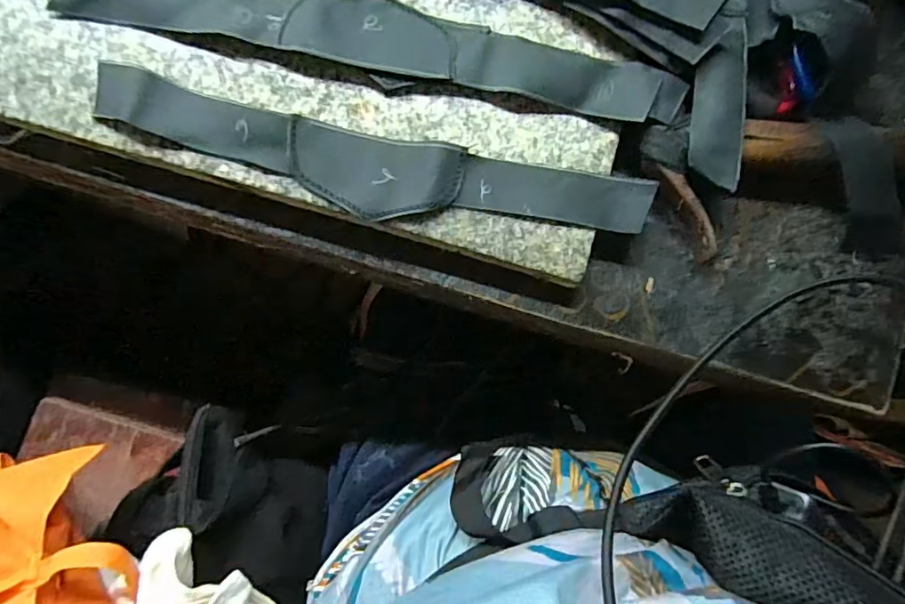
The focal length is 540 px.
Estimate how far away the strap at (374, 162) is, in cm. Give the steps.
Edges: (92, 109), (641, 230)
Physical size ≈ 29.4 cm
Size in pixels = sqrt((641 - 92)^2 + (230 - 109)^2) = 562 px
Depth = focal length * physical size / size in pixels = 540 * 29.4 / 562 = 28.2 cm
